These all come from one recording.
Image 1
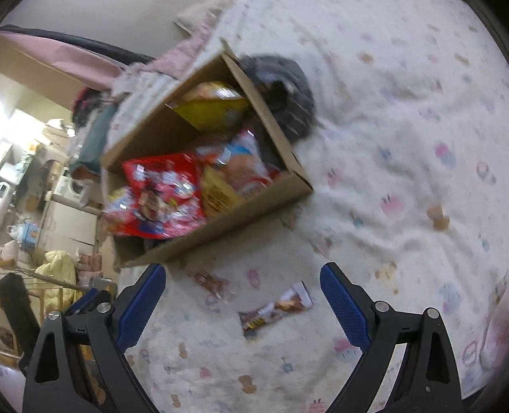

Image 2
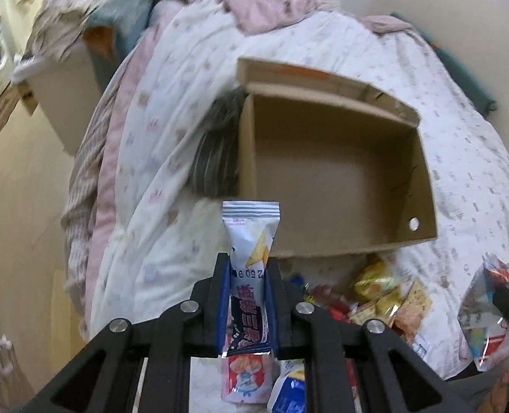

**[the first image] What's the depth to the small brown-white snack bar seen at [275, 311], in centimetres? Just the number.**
18.6

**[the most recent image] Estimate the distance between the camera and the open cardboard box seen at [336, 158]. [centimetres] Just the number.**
36.6

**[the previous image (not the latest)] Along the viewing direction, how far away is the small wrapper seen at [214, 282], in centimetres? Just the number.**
25.2

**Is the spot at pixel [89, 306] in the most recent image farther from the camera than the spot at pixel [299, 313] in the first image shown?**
yes

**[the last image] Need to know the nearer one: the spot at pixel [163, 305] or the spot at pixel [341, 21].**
spot at pixel [163, 305]

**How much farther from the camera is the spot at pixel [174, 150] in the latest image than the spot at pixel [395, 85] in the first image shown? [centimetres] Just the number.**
14.3

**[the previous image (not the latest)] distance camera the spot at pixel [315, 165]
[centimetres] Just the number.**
23.6

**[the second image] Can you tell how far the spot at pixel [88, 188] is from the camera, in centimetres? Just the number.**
29.4

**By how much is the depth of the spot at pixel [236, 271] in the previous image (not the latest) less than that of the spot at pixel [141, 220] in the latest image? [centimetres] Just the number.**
4.3

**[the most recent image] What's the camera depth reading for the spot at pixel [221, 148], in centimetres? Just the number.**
32.1

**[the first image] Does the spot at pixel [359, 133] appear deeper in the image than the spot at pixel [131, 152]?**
no

